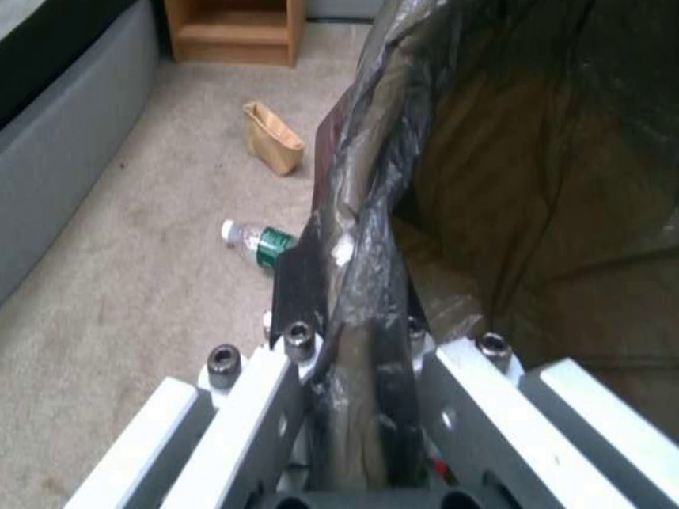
Could you tell me how long the tan carton is in the real world?
A) 3.0 centimetres
B) 9.7 centimetres
C) 5.4 centimetres
D) 17.3 centimetres
D) 17.3 centimetres

Guess how far the tan carton is from the lens.
A) 157.7 centimetres
B) 46.3 centimetres
C) 25.1 centimetres
D) 85.4 centimetres
D) 85.4 centimetres

